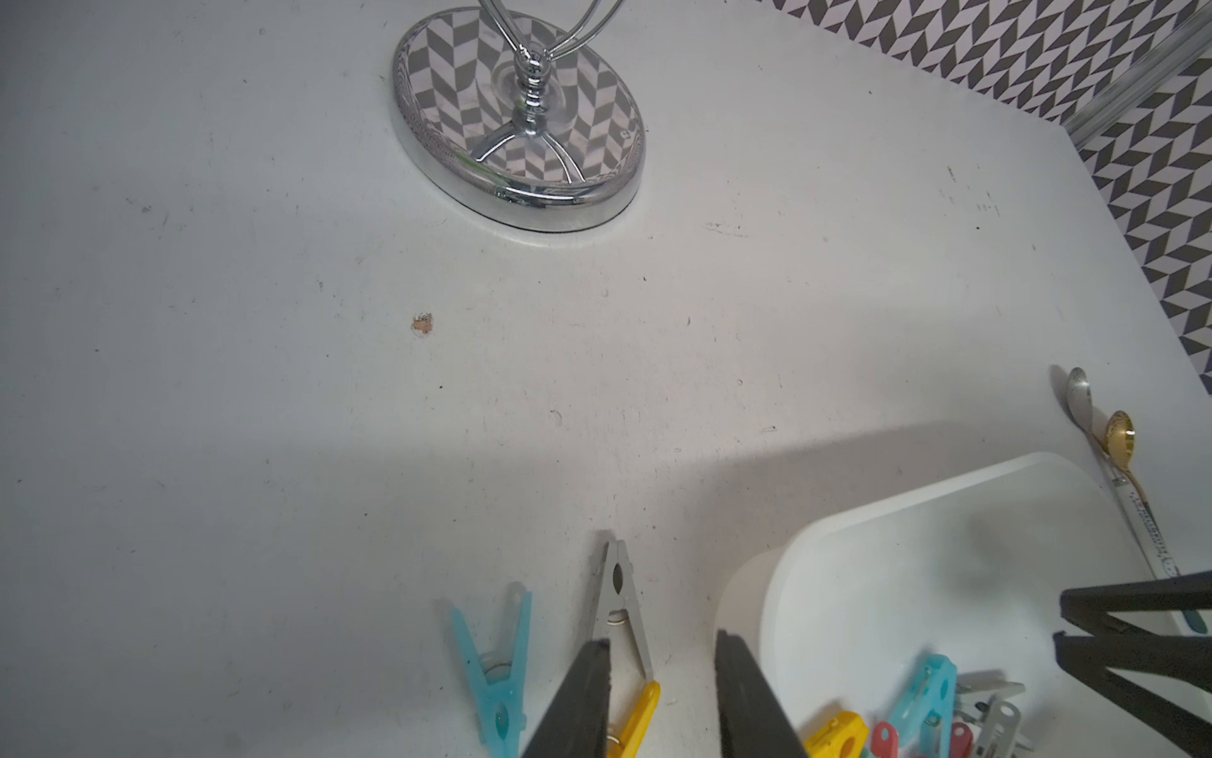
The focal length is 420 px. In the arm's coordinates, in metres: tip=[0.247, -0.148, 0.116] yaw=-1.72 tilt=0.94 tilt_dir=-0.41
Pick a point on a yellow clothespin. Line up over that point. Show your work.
Yellow clothespin: pixel (637, 730)
Where the gripper would land: (552, 621)
Gap right in the image ≈ 0.037 m
Gap up in the image ≈ -0.037 m
Image right, in the arm's axes = (cos(yaw), sin(yaw)) = (cos(-1.72), sin(-1.72)) = (-0.149, -0.989)
Image up, in the arm's axes = (-sin(yaw), cos(yaw)) = (0.989, -0.149)
Move = gap right · image right + gap up · image up = 0.037 · (-0.149, -0.989) + (-0.037) · (0.989, -0.149) = (-0.042, -0.031) m
Target = tip + move = (0.247, -0.148) + (-0.042, -0.031) = (0.205, -0.179) m
Length of the move = √((-0.042)² + (-0.031)²) = 0.052 m
Lined up to begin with (within 0.02 m)? 0.052 ≥ 0.02, so no
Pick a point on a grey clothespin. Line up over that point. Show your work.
Grey clothespin: pixel (616, 609)
Where the gripper would land: (552, 621)
Gap right in the image ≈ 0.029 m
Gap up in the image ≈ 0.004 m
Image right, in the arm's axes = (cos(yaw), sin(yaw)) = (cos(-1.72), sin(-1.72)) = (-0.149, -0.989)
Image up, in the arm's axes = (-sin(yaw), cos(yaw)) = (0.989, -0.149)
Move = gap right · image right + gap up · image up = 0.029 · (-0.149, -0.989) + 0.004 · (0.989, -0.149) = (0.000, -0.029) m
Target = tip + move = (0.247, -0.148) + (0.000, -0.029) = (0.247, -0.177) m
Length of the move = √(0.000² + (-0.029)²) = 0.029 m
Lined up to begin with (within 0.02 m)? 0.029 ≥ 0.02, so no
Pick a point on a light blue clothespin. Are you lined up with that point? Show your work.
Light blue clothespin: pixel (923, 709)
Where the gripper would land: (552, 621)
Gap right in the image ≈ 0.193 m
Gap up in the image ≈ -0.040 m
Image right, in the arm's axes = (cos(yaw), sin(yaw)) = (cos(-1.72), sin(-1.72)) = (-0.149, -0.989)
Image up, in the arm's axes = (-sin(yaw), cos(yaw)) = (0.989, -0.149)
Move = gap right · image right + gap up · image up = 0.193 · (-0.149, -0.989) + (-0.040) · (0.989, -0.149) = (-0.068, -0.185) m
Target = tip + move = (0.247, -0.148) + (-0.068, -0.185) = (0.179, -0.333) m
Length of the move = √((-0.068)² + (-0.185)²) = 0.197 m
Lined up (within 0.02 m)? 0.197 ≥ 0.02, so no
